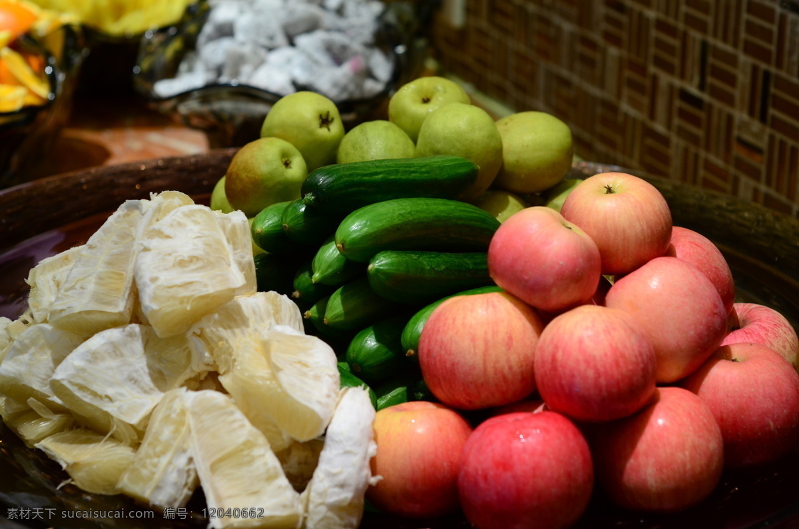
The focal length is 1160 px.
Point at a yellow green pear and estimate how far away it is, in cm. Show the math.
Location: (463, 140)
Edges: (431, 112), (497, 171)
Apparent size = √((497 − 431)² + (171 − 112)²) = 89 px
Real size ≈ 6.3 cm
Distance = focal length × real size / apparent size = 1160 × 6.3 / 89 = 82.1 cm
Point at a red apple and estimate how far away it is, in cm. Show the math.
Location: (660, 455)
Edges: (602, 485), (716, 424)
Apparent size = √((716 − 602)² + (485 − 424)²) = 129 px
Real size ≈ 7.3 cm
Distance = focal length × real size / apparent size = 1160 × 7.3 / 129 = 65.6 cm
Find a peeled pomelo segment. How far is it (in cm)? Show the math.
Location: (101, 276)
Edges: (74, 332), (136, 200)
Apparent size = √((136 − 74)² + (332 − 200)²) = 146 px
Real size ≈ 8.8 cm
Distance = focal length × real size / apparent size = 1160 × 8.8 / 146 = 69.9 cm
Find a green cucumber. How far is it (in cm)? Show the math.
Location: (387, 181)
Edges: (300, 191), (478, 170)
Apparent size = √((478 − 300)² + (191 − 170)²) = 179 px
Real size ≈ 12.0 cm
Distance = focal length × real size / apparent size = 1160 × 12.0 / 179 = 77.8 cm
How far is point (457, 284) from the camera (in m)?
0.752
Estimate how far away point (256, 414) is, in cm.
67.5
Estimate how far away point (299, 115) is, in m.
0.874
